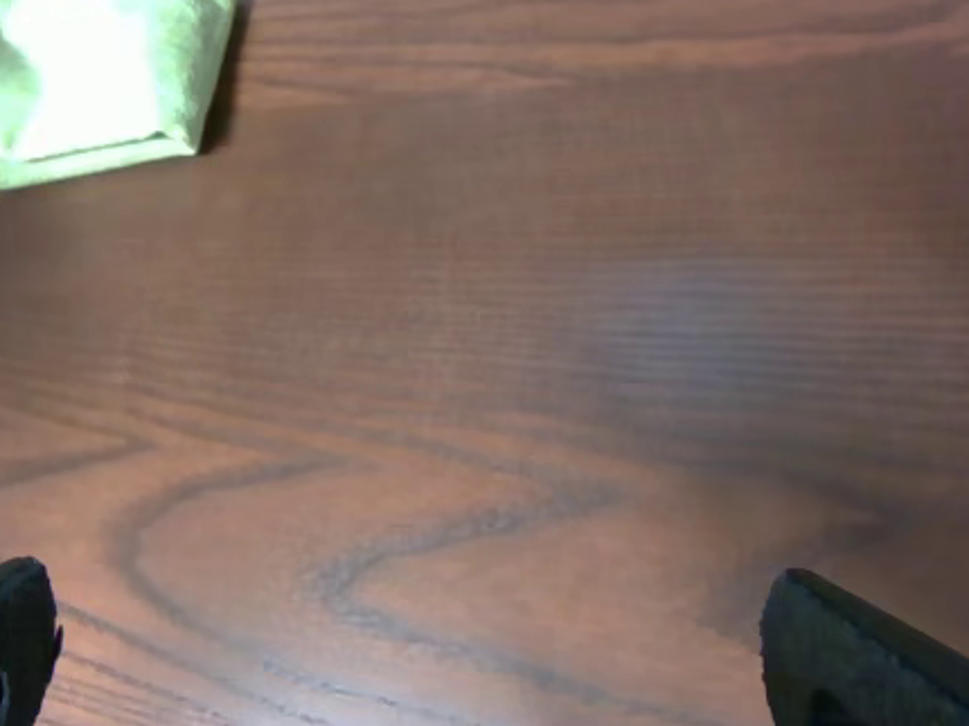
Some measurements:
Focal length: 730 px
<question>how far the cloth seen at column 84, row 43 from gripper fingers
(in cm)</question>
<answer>37.6 cm</answer>
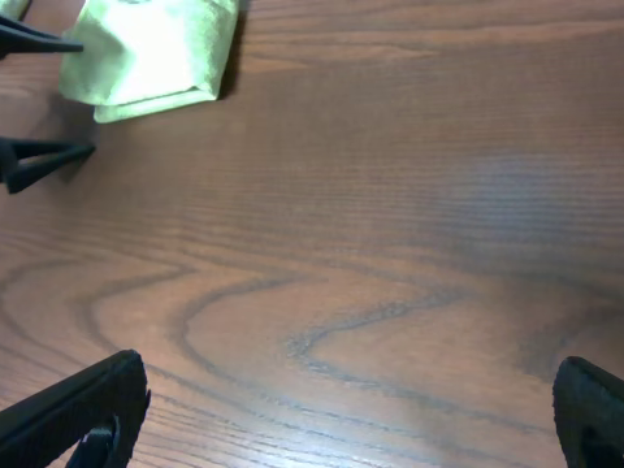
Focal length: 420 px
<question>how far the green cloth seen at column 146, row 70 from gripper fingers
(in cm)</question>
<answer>35.9 cm</answer>
